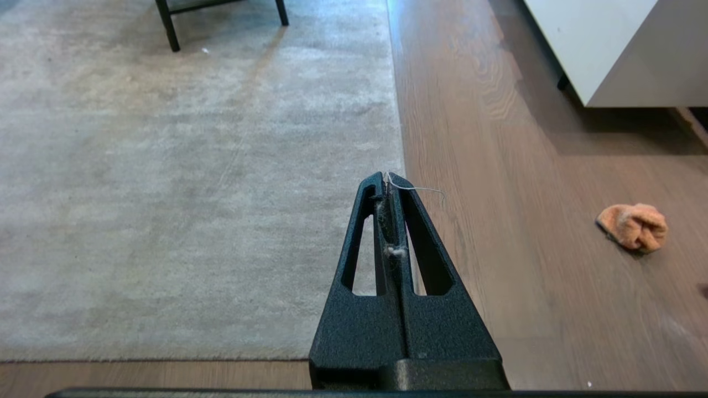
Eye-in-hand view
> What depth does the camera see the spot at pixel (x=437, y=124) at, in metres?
The spot at pixel (x=437, y=124) sits about 1.040 metres away.
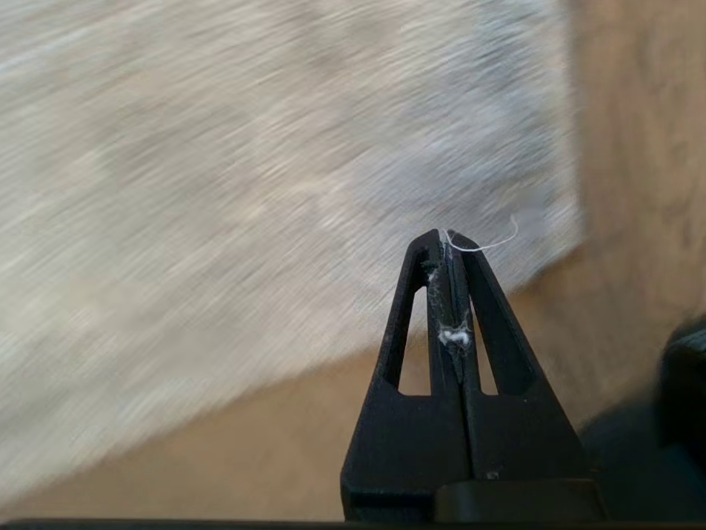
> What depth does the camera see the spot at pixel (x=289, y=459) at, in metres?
The spot at pixel (x=289, y=459) sits about 0.439 metres away.
